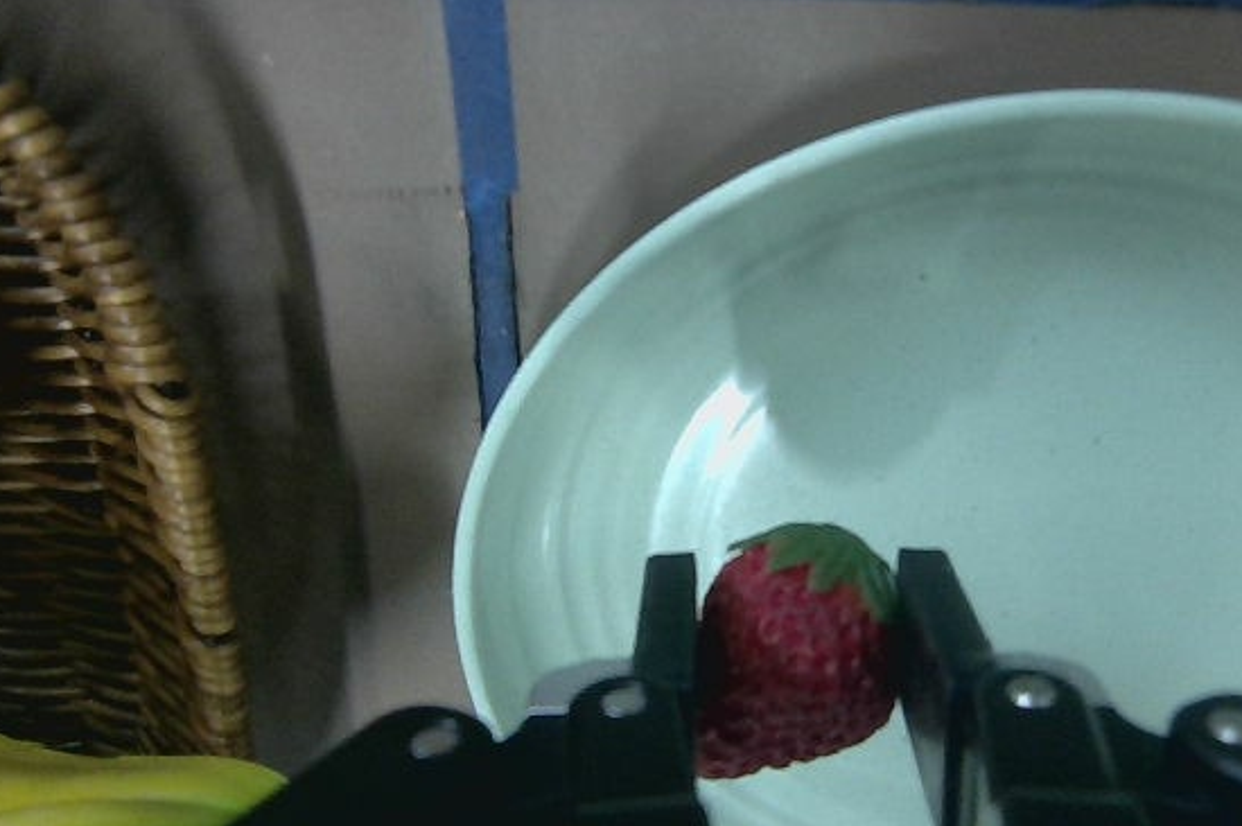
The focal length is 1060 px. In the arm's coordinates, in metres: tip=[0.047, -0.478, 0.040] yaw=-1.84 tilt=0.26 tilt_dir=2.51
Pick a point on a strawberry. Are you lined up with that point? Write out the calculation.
Strawberry: pixel (793, 635)
Where the gripper would land: (800, 611)
Gap right in the image ≈ 0.000 m
Gap up in the image ≈ 0.010 m, after correcting for the viewing angle (in raw pixels, the point is below the landing spot)
Image right, in the arm's axes = (cos(yaw), sin(yaw)) = (cos(-1.84), sin(-1.84)) = (-0.266, -0.964)
Image up, in the arm's axes = (-sin(yaw), cos(yaw)) = (0.964, -0.266)
Move = gap right × image right + gap up × image up = 0.000 × (-0.266, -0.964) + 0.010 × (0.964, -0.266) = (0.010, -0.003) m
Goal = tip + move = (0.047, -0.478) + (0.010, -0.003) = (0.057, -0.481) m
Length of the move = √(0.010² + (-0.003)²) = 0.010 m
Lined up (within 0.02 m)? 0.010 < 0.02, so yes
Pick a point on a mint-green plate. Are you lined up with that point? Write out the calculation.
Mint-green plate: pixel (1085, 341)
Where the gripper would land: (800, 611)
Gap right in the image ≈ 0.045 m
Gap up in the image ≈ 0.030 m
Image right, in the arm's axes = (cos(yaw), sin(yaw)) = (cos(-1.84), sin(-1.84)) = (-0.266, -0.964)
Image up, in the arm's axes = (-sin(yaw), cos(yaw)) = (0.964, -0.266)
Move = gap right × image right + gap up × image up = 0.045 × (-0.266, -0.964) + 0.030 × (0.964, -0.266) = (0.017, -0.051) m
Goal = tip + move = (0.047, -0.478) + (0.017, -0.051) = (0.064, -0.529) m
Length of the move = √(0.017² + (-0.051)²) = 0.054 m
Lined up (within 0.02 m)? 0.054 ≥ 0.02, so no
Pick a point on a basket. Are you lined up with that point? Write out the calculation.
Basket: pixel (111, 651)
Where the gripper would land: (800, 611)
Gap right in the image ≈ -0.146 m
Gap up in the image ≈ -0.046 m
Image right, in the arm's axes = (cos(yaw), sin(yaw)) = (cos(-1.84), sin(-1.84)) = (-0.266, -0.964)
Image up, in the arm's axes = (-sin(yaw), cos(yaw)) = (0.964, -0.266)
Move = gap right × image right + gap up × image up = -0.146 × (-0.266, -0.964) + (-0.046) × (0.964, -0.266) = (-0.006, 0.153) m
Goal = tip + move = (0.047, -0.478) + (-0.006, 0.153) = (0.041, -0.325) m
Length of the move = √((-0.006)² + 0.153²) = 0.153 m
Lined up (within 0.02 m)? 0.153 ≥ 0.02, so no
